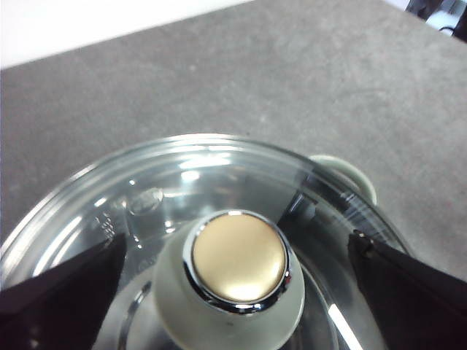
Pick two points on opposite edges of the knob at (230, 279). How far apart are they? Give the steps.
Physical size ≈ 7.3 cm
Edge pixels: (154, 279), (303, 279)
Apparent size = 303 - 154 = 149 px
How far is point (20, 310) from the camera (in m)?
0.077
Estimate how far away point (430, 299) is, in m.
0.087
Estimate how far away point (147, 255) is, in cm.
24.1
